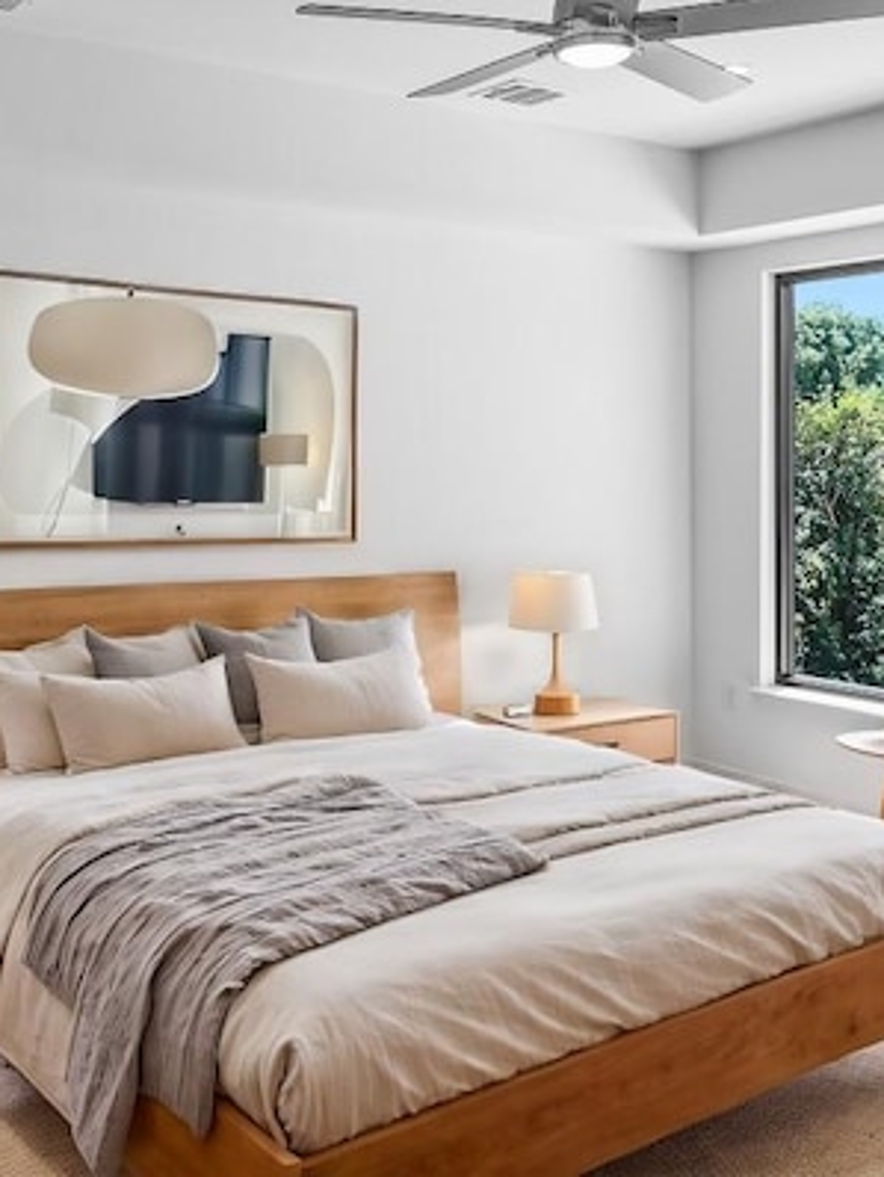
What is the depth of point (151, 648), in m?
4.246
